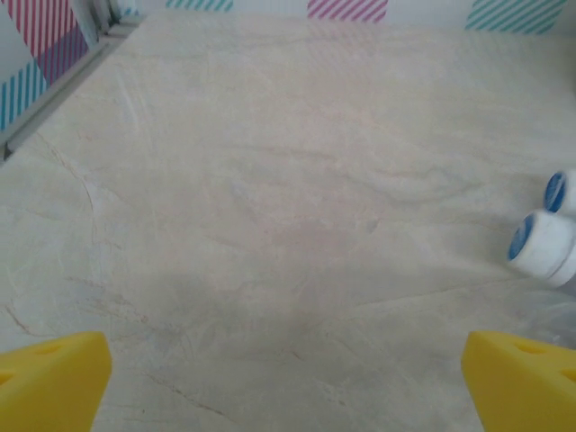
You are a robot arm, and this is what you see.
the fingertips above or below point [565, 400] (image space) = Above.
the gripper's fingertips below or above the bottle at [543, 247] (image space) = Below.
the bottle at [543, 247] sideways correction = Right 11.3 centimetres.
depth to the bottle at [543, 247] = 15.3 centimetres.
